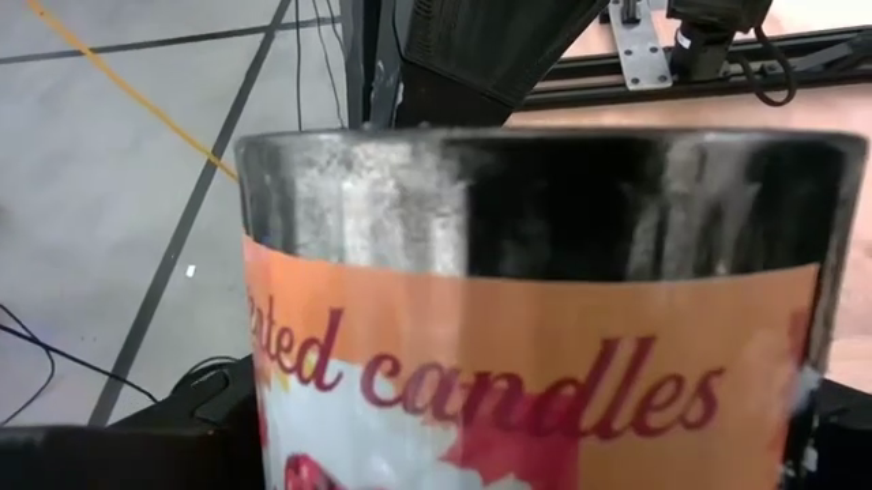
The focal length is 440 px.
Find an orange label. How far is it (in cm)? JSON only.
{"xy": [532, 342], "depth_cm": 4.2}
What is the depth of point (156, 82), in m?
2.393
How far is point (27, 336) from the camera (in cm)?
161.9
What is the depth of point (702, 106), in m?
0.512
